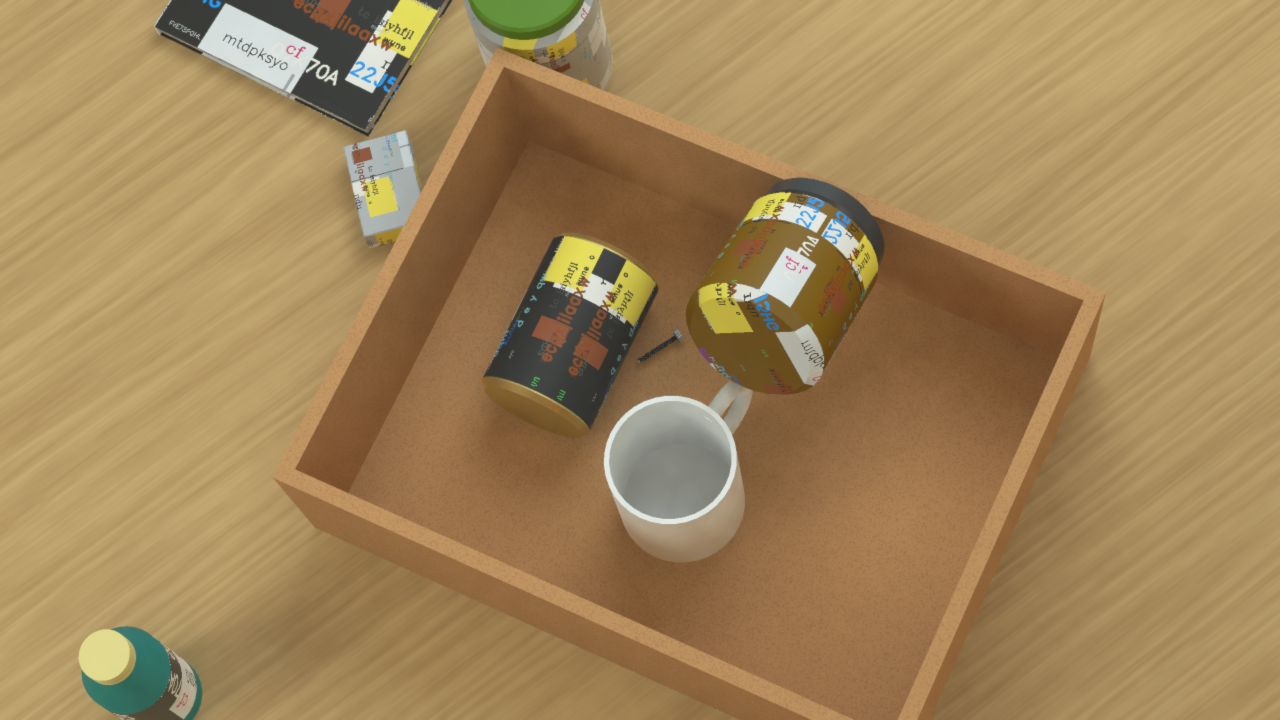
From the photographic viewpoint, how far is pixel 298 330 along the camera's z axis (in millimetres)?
1675

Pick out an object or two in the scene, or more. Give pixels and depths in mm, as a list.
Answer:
- can [570,334]: 1577 mm
- bottle [138,676]: 1504 mm

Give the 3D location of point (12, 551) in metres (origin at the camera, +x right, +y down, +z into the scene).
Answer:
(-0.399, 0.122, 1.646)

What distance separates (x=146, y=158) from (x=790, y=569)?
1.684ft

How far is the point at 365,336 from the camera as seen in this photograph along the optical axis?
1.54m

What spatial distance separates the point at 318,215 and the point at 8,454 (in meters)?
0.25

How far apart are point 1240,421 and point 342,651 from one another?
0.57 m

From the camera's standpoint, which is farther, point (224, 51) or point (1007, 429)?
point (224, 51)

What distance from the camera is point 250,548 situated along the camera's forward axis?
1.63 m

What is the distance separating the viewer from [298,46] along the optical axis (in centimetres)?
172.4

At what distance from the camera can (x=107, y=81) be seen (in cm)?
174.3

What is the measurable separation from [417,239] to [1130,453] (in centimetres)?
45.9

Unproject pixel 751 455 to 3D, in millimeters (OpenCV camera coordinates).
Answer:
(70, 60, 1619)

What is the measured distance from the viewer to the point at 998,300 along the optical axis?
1.57 meters

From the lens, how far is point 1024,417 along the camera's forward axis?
5.285 ft

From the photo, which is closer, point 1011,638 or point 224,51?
point 1011,638

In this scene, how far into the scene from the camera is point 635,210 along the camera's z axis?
167.7 cm
